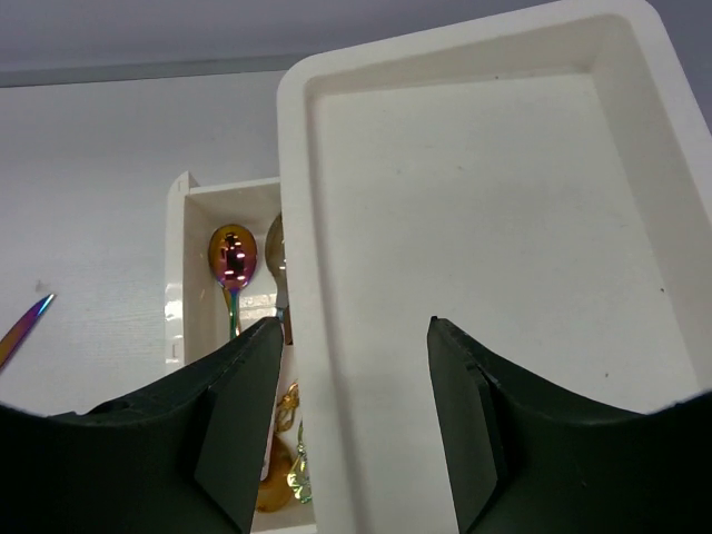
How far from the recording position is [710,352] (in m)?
0.194

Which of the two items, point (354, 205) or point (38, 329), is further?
point (38, 329)

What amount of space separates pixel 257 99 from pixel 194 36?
110 mm

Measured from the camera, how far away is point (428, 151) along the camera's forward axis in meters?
0.230

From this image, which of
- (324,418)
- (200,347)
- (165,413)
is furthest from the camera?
(200,347)

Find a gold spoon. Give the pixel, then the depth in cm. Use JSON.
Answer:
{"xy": [273, 238], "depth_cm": 35.3}

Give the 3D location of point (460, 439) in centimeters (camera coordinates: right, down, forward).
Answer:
(2.5, 4.1, 10.3)

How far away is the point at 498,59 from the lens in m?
0.234

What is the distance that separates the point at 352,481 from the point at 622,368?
0.434 feet

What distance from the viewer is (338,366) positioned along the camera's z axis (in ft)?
0.628

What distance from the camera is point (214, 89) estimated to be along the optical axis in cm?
52.6

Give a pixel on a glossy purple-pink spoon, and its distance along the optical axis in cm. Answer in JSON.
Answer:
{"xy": [231, 254], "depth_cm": 35.5}

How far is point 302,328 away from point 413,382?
0.179 ft

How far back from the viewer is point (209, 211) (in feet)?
1.165

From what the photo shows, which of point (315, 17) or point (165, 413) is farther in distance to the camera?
point (315, 17)

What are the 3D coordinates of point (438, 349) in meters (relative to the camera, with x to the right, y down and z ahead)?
(0.026, 0.025, 0.129)

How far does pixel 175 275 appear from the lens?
31.0 centimetres

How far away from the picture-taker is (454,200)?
8.75 inches

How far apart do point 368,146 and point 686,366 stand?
0.598 ft
